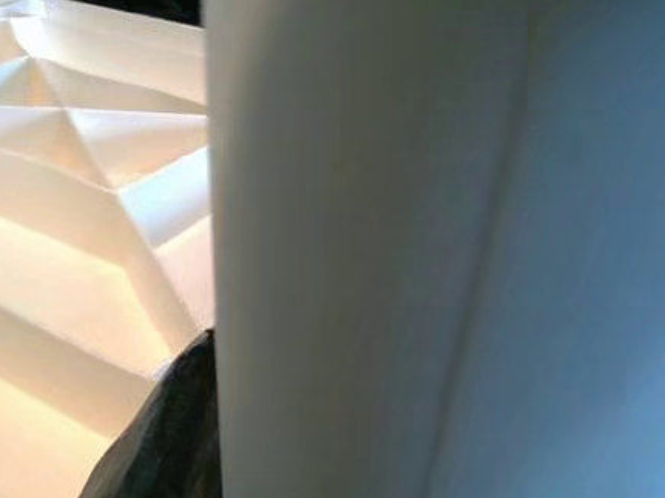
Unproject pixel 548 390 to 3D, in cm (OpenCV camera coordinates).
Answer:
(1.7, 1.1, 4.9)

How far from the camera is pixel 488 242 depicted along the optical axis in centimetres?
4.3

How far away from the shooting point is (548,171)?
0.041 m

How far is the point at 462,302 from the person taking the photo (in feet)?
0.148

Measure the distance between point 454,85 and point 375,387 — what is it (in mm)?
24

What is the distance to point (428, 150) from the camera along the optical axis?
40mm

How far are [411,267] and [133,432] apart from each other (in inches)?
1.47

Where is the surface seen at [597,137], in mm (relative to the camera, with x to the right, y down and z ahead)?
(17, -7, 41)

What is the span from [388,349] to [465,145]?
1.7 cm

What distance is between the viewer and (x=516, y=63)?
3.9 cm

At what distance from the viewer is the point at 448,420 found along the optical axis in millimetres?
51

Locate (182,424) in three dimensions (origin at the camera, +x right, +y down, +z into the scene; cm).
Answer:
(-1.5, 1.8, 6.3)

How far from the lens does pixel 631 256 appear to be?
43mm

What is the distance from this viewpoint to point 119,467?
0.060m

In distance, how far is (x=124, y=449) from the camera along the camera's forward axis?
0.204 ft
